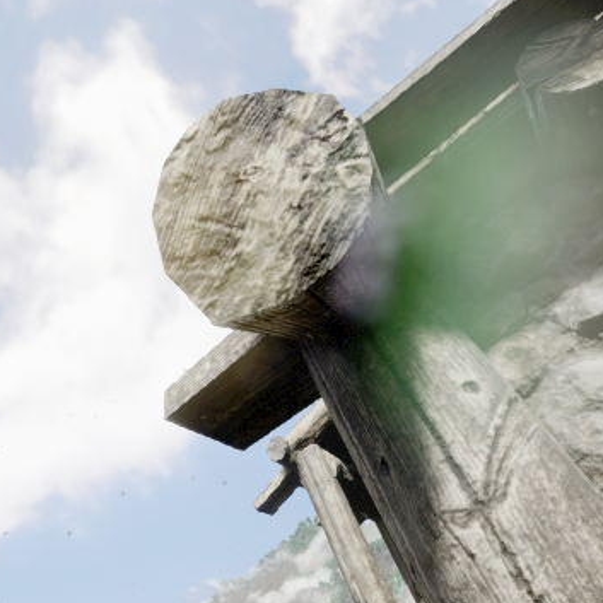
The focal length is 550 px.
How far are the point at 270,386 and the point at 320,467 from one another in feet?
18.0

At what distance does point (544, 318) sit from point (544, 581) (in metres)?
0.71

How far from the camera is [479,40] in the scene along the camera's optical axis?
59.4 inches

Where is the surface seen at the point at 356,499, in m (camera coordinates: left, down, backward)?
(-0.78, 2.73, -7.91)

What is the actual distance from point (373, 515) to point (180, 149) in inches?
323

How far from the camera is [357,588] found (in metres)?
6.36

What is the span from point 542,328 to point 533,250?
0.91 feet

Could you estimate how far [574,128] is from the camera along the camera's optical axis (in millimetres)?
1578

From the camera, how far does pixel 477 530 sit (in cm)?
125

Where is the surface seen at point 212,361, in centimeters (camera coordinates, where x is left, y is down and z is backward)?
(32, 21, -199)

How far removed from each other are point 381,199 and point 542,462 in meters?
0.73

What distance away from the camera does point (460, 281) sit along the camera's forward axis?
1.79 metres

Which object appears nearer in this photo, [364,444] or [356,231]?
[356,231]

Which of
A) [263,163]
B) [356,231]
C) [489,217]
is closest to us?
[356,231]

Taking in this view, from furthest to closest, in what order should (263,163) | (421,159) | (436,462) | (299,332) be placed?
(421,159) → (299,332) → (436,462) → (263,163)

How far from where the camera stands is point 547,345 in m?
1.54

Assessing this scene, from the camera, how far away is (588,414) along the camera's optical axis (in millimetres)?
1405

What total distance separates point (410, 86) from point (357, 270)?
0.58 meters

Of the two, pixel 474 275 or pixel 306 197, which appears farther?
pixel 474 275

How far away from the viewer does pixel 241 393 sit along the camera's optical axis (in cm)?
206

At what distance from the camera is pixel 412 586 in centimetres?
823

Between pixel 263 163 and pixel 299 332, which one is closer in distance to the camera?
pixel 263 163

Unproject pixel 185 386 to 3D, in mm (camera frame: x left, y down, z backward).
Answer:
(412, 297, -1994)
